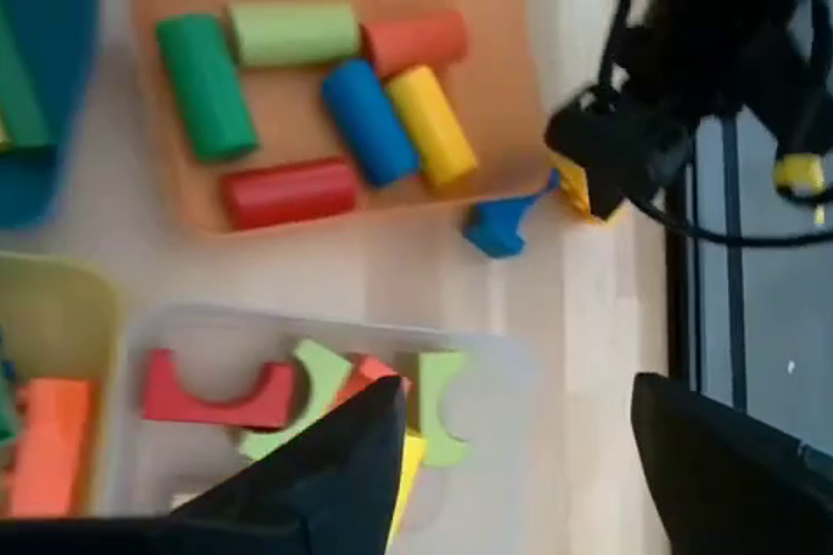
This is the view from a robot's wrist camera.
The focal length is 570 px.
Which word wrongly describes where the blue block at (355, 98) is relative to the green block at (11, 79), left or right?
left

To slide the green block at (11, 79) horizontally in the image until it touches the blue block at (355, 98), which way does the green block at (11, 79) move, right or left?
right

